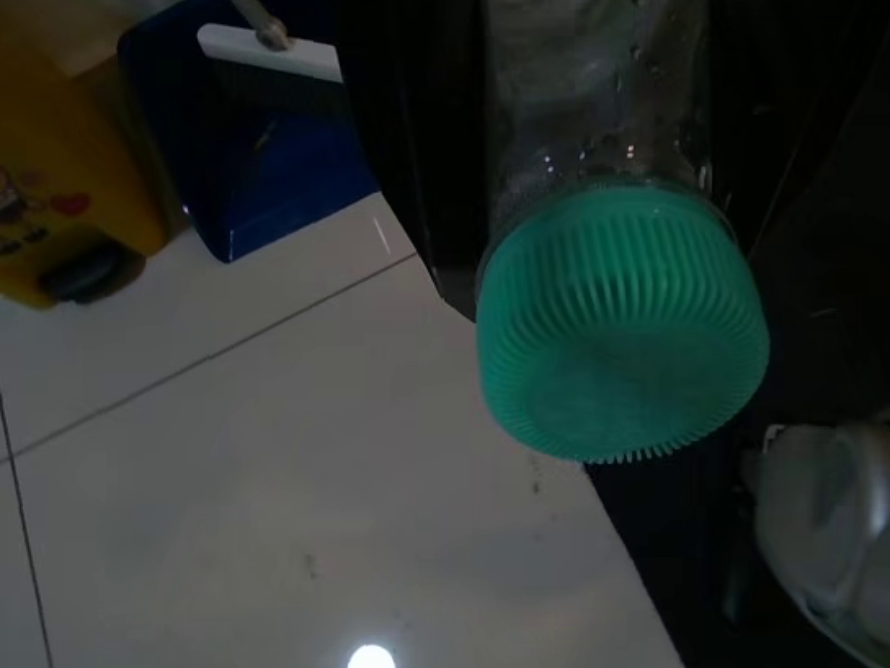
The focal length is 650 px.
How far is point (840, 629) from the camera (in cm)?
26.7
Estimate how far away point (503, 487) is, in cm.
62.0
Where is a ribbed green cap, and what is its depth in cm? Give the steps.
Pixel: (626, 342)
Edge pixels: (479, 349), (758, 297)
Apparent size = sqrt((758 - 479)^2 + (349 - 297)^2) = 284 px
True size ≈ 3.0 cm
Depth = focal length * true size / apparent size = 650 * 3.0 / 284 = 6.9 cm
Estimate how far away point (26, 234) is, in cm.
64.0
